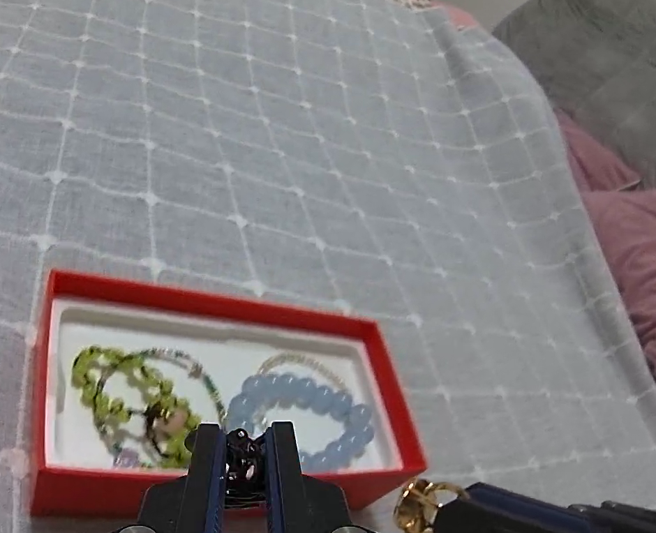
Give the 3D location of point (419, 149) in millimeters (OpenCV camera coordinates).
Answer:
(134, -167, 718)

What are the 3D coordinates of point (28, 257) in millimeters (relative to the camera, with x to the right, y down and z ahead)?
(-171, -7, 261)

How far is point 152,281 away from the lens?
299mm

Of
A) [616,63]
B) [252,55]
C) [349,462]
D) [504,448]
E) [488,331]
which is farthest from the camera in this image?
[616,63]

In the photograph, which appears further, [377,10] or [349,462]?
[377,10]

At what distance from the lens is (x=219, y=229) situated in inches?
14.76

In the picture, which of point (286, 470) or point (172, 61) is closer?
point (286, 470)

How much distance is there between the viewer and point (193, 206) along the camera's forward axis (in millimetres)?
377

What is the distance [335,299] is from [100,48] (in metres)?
0.39

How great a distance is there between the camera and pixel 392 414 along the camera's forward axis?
26.5cm

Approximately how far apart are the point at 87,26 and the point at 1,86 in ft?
0.67

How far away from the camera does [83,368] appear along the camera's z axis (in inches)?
7.57

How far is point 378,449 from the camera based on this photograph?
25.3 cm

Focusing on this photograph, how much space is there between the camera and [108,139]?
1.255 ft

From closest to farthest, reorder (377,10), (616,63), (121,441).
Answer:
1. (121,441)
2. (377,10)
3. (616,63)

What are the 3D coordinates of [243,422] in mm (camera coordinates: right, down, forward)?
(-36, 69, 216)

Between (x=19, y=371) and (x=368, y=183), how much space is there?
440 millimetres

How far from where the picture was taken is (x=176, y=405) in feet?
0.67

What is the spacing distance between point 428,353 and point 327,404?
169 mm

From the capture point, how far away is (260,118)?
0.57m

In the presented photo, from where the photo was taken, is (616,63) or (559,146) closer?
(559,146)

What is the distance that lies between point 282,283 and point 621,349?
475mm

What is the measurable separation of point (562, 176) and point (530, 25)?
1002 millimetres
